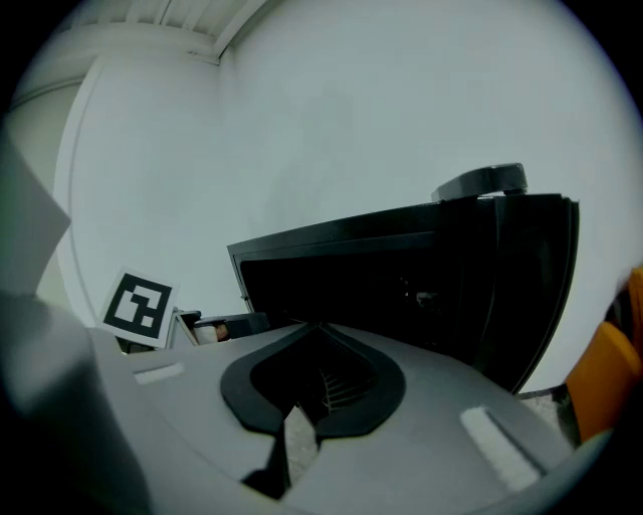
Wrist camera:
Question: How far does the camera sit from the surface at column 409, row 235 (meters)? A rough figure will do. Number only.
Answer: 0.12

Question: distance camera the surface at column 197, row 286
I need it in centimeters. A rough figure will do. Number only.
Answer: 67

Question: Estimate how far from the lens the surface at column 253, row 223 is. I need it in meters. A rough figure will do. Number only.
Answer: 0.83

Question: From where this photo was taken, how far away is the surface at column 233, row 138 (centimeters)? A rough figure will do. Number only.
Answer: 73

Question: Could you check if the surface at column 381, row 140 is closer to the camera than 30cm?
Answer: No

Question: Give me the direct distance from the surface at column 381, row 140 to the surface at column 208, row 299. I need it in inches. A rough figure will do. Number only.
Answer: 42

